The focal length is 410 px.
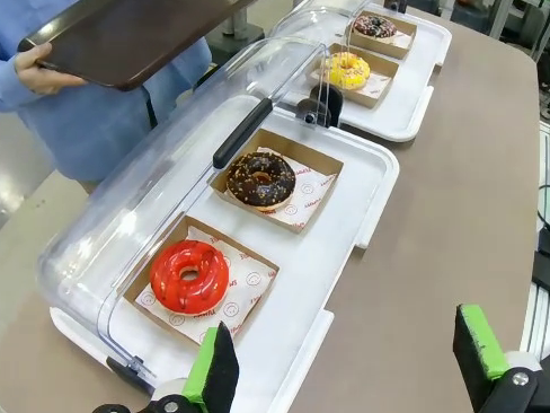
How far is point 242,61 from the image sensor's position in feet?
1.509

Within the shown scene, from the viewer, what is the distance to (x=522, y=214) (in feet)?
1.867

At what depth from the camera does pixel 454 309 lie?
1.567ft

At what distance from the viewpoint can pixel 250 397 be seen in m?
0.401

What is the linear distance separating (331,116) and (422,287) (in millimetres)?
288

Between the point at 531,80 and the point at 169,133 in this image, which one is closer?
the point at 169,133

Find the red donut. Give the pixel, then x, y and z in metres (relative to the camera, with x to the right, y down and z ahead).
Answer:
(188, 274), at (-0.100, 0.078, 0.461)

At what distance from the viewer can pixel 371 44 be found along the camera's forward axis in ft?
2.572

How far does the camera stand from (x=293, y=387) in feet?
1.290

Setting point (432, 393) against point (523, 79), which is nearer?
point (432, 393)

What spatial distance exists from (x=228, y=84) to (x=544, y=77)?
2511 mm

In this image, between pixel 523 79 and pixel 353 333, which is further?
pixel 523 79

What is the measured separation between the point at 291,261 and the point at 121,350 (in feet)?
0.779

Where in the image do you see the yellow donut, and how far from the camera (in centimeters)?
(347, 70), 70.2 centimeters

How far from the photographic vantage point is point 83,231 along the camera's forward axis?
0.318 m

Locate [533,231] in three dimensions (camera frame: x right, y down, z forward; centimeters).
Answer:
(40.4, 4.1, 55.0)

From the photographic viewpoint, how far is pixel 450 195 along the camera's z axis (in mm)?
585

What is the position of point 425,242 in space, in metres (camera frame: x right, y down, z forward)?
(0.206, 0.049, 0.535)

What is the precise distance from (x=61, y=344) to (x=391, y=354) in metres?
0.397
